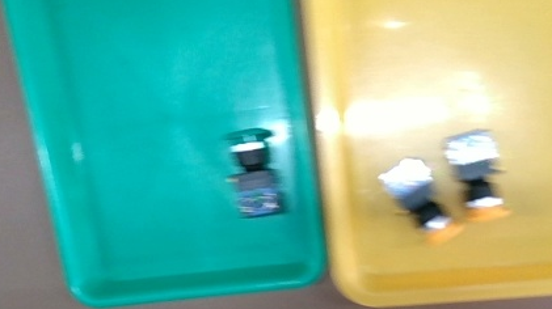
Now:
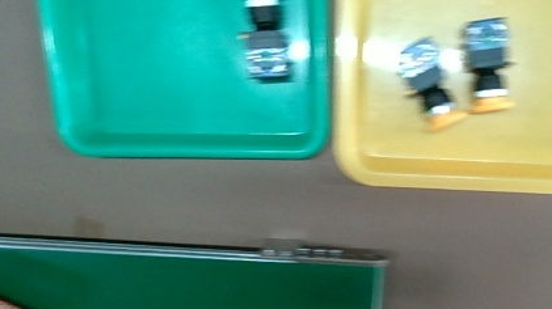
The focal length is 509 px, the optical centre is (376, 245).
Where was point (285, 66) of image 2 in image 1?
[276, 202]
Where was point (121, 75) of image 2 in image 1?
[123, 226]
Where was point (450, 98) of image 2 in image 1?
[443, 211]
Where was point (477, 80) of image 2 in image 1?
[468, 191]
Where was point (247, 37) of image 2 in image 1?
[236, 180]
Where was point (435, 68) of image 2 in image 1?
[424, 185]
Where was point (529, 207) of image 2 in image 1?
[540, 307]
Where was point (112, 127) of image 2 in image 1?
[119, 276]
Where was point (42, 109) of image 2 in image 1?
[54, 266]
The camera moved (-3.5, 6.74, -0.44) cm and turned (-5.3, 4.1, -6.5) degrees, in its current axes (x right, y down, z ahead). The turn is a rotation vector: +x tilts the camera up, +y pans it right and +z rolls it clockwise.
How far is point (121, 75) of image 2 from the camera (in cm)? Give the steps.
Same point in image 1: (123, 226)
Lens distortion: small
Without the rotation = (123, 226) rotated by (5.3, -4.1, 6.5) degrees = (80, 145)
Disparity in y = 145 - 75 = 70 px
Pixels from centre = 145 - 245 = -100 px
Depth = (focal length * move down - pixels from centre * move ahead) / disparity = (509 * 6.74 - (-100) * (-0.44)) / 70 = (3430.66 - 44) / 70 = 3386.66 / 70 = 48.4 cm
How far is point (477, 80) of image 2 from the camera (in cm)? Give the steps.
Same point in image 1: (468, 191)
Lens distortion: small
Without the rotation = (468, 191) rotated by (5.3, -4.1, 6.5) degrees = (440, 153)
Disparity in y = 153 - 80 = 73 px
Pixels from centre = 153 - 245 = -92 px
Depth = (focal length * move down - pixels from centre * move ahead) / disparity = (509 * 6.74 - (-92) * (-0.44)) / 73 = (3430.66 - 40.48) / 73 = 3390.18 / 73 = 46.4 cm
